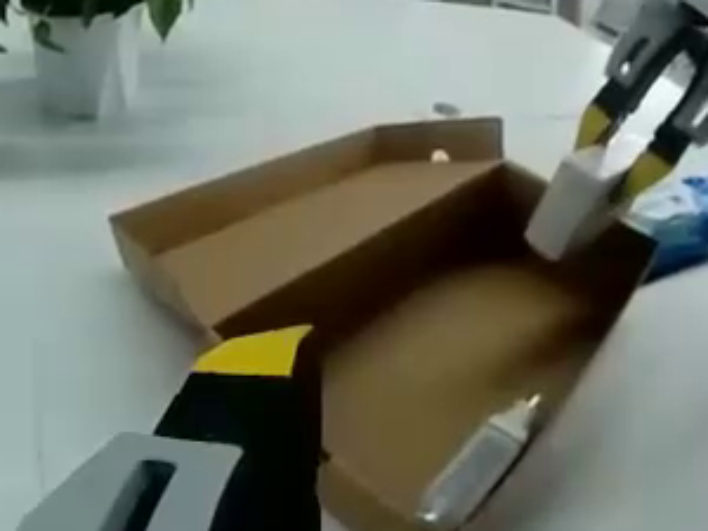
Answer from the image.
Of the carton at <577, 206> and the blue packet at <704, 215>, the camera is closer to the carton.
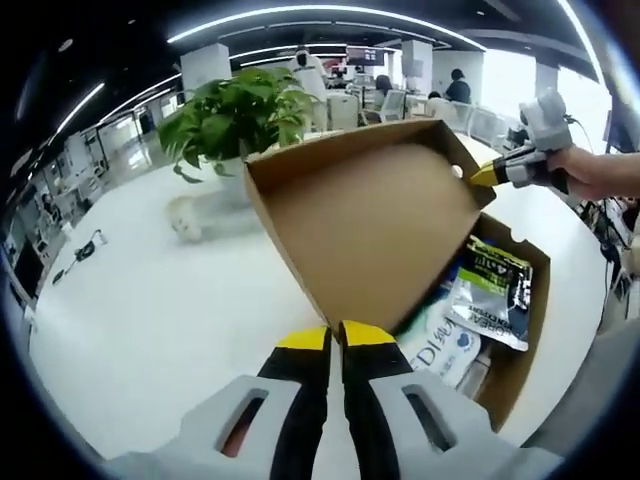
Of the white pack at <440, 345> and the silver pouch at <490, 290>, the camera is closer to the white pack.
